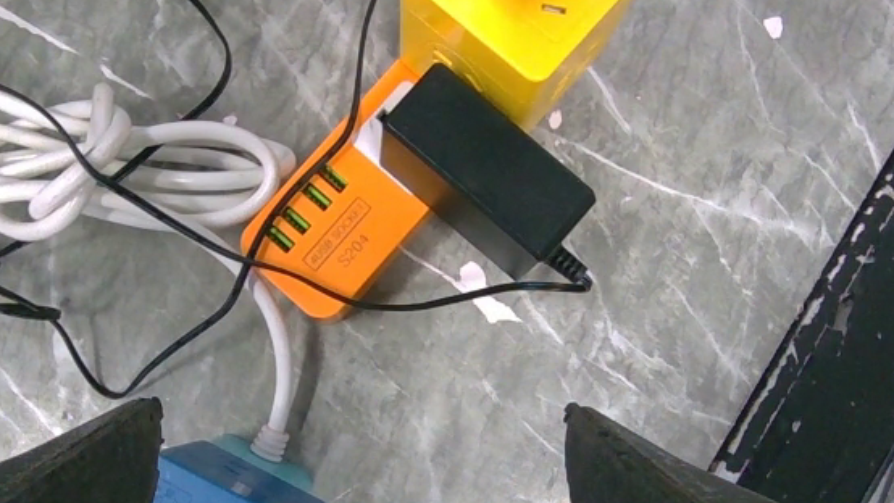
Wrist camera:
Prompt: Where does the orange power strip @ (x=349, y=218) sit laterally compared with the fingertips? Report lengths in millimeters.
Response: It comes to 11 mm left.

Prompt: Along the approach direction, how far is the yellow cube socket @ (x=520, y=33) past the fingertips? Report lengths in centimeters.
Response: Approx. 12.6 cm.

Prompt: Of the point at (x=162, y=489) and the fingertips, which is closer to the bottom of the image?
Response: The point at (x=162, y=489) is nearer the bottom of the image than the fingertips.

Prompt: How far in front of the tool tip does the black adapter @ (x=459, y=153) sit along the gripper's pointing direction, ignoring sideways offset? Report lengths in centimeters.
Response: 10.9 cm more.

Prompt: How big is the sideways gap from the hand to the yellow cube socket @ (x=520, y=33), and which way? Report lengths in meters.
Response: Close to 0.045 m right.

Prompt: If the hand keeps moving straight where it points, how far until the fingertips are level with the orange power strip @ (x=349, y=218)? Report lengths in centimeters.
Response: Around 12.6 cm forward.

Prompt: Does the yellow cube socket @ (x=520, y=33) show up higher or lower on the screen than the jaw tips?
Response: In the photo, the yellow cube socket @ (x=520, y=33) appears higher than the jaw tips.

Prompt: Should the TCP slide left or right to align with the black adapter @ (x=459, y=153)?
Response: For the black adapter @ (x=459, y=153), it's right.

